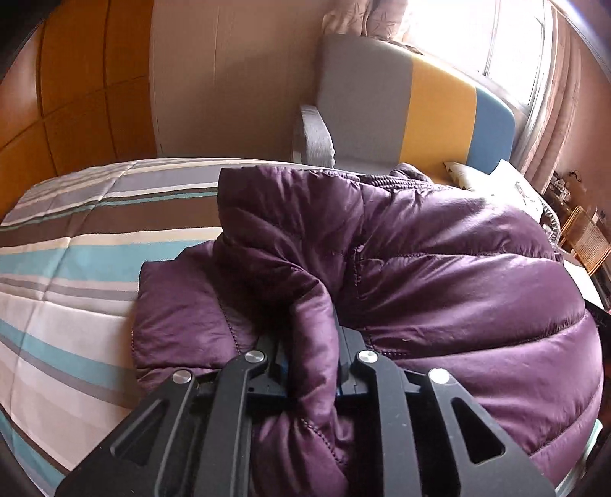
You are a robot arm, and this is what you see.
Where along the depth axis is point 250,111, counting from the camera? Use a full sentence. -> From the viewpoint of this photo, point 250,111 is 1038 millimetres away.
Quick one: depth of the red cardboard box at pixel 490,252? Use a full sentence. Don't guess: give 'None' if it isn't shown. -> None
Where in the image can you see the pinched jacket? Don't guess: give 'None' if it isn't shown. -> 439,268
